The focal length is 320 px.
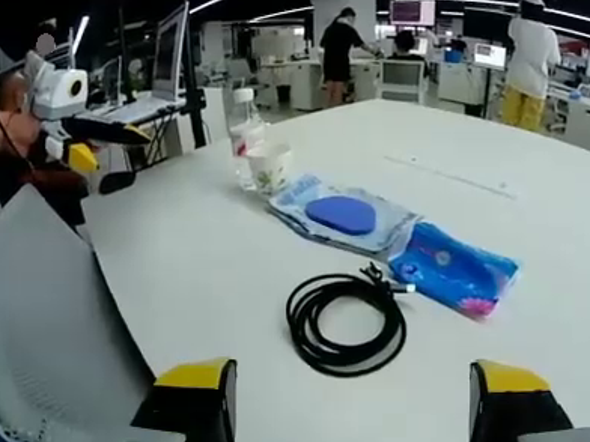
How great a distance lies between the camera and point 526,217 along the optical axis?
16.16 inches

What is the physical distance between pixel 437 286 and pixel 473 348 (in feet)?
0.274

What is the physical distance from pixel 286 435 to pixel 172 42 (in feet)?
2.755

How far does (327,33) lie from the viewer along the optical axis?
3275 mm

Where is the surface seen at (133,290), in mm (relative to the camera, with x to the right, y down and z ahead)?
(-212, 87, 365)

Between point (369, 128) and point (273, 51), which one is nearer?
point (369, 128)

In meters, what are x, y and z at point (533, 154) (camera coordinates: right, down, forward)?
(0.624, -0.186, 0.656)

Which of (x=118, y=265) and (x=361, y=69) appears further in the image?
(x=361, y=69)

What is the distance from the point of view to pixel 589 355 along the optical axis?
189mm

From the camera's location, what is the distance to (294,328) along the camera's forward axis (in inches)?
11.23

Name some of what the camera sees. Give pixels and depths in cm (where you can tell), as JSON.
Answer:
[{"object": "pouch", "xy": [453, 269], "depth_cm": 31.4}, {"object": "cable", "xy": [346, 319]}, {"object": "bottle", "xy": [247, 136], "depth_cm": 51.5}, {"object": "pad packet", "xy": [339, 215], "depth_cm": 44.8}]

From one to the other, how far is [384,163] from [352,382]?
1.603 ft

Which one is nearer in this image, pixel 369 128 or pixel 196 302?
pixel 196 302

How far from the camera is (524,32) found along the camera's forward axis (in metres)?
1.751

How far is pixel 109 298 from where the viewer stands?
0.373 metres

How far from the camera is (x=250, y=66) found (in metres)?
5.152

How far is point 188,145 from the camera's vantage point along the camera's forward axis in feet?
6.953

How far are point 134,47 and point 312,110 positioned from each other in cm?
347.3
